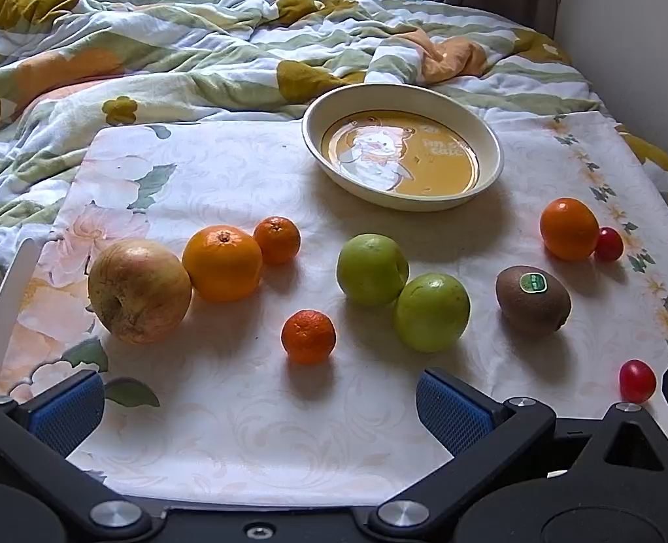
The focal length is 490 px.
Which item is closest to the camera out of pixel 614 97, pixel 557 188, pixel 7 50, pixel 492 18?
pixel 557 188

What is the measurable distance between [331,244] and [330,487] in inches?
7.65

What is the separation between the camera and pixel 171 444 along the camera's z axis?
27.8 cm

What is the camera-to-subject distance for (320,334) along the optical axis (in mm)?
310

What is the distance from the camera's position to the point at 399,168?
458 millimetres

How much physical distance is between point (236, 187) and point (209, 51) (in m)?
0.640

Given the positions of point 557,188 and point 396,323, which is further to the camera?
point 557,188

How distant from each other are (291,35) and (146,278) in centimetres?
98.2

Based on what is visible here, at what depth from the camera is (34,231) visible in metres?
0.598

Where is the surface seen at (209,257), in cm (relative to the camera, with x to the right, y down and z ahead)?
(-8.4, -0.9, 32.4)

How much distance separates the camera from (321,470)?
277 mm

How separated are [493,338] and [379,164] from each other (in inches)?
7.94

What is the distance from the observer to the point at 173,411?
29.2 cm

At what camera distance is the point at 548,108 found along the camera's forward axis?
919 mm

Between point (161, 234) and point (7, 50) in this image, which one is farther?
point (7, 50)

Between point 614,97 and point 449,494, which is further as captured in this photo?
point 614,97

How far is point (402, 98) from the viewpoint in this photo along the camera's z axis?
51.5 cm

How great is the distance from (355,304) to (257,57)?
0.688 meters

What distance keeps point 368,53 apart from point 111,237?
80.7 centimetres

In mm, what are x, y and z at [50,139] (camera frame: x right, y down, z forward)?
(-485, -232, 721)

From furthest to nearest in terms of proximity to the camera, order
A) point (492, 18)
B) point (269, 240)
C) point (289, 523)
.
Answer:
point (492, 18) > point (269, 240) > point (289, 523)

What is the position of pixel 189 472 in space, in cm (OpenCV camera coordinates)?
(-8.3, 12.2, 26.7)

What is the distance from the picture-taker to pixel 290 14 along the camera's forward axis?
44.28 inches
